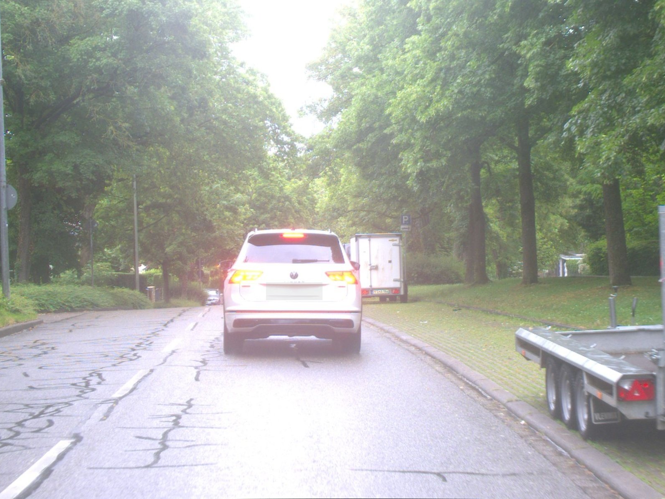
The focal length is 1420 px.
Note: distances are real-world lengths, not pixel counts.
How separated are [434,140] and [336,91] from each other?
39725 mm

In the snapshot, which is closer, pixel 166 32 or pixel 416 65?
pixel 416 65

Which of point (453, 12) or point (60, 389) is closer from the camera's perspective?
point (60, 389)

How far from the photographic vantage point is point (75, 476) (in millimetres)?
8992

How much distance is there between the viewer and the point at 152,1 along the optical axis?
1717 inches

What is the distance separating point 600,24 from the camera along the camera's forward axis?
22.2m

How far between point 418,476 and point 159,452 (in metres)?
1.95

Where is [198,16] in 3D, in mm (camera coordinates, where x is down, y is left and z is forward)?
(-7226, 4184, 44404)

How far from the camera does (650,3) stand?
69.9 feet

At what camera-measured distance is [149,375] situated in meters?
15.6

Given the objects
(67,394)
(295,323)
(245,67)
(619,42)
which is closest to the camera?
(67,394)

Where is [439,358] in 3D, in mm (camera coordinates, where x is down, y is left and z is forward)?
(1399, -1387, 18435)

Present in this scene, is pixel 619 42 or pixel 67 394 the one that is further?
pixel 619 42

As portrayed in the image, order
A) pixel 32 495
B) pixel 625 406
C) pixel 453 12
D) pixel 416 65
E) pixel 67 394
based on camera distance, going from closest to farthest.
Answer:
1. pixel 32 495
2. pixel 625 406
3. pixel 67 394
4. pixel 453 12
5. pixel 416 65

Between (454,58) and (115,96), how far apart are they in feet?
72.5

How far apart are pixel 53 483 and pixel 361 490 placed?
6.18 feet

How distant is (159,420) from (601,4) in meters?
12.2

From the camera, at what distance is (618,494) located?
8.59 metres

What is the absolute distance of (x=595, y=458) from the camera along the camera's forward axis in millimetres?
9542

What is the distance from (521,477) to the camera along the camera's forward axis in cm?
901

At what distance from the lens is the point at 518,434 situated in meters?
11.3

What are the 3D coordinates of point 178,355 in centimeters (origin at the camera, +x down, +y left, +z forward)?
(137, 201, 1853)

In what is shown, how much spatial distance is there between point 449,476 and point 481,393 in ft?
16.7
